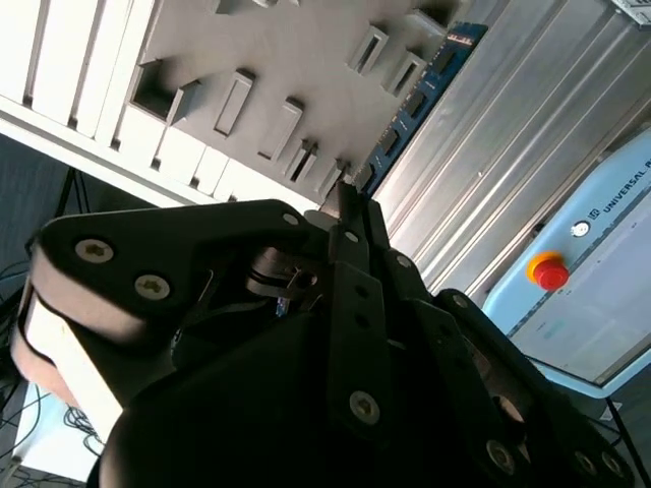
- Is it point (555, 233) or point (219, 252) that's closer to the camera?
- point (219, 252)
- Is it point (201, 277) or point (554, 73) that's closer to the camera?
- point (201, 277)
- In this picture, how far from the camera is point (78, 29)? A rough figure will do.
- approx. 0.33m
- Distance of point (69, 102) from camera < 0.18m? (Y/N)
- N
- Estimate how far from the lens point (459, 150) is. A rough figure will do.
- approx. 0.37m
